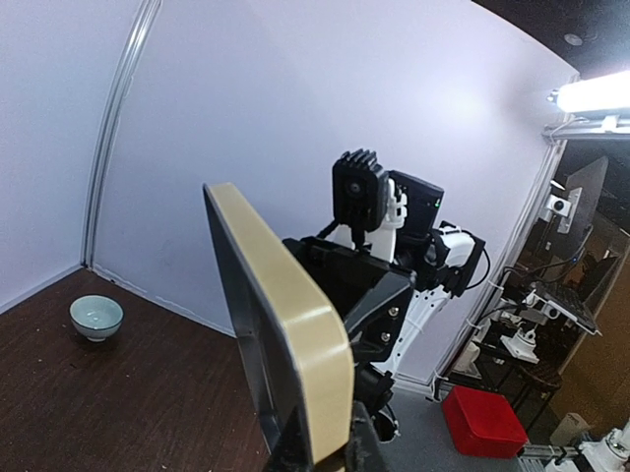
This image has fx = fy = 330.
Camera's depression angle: 15 degrees
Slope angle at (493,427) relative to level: 0 degrees
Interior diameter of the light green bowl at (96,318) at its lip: 4.0 in
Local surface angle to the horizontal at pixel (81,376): 0 degrees
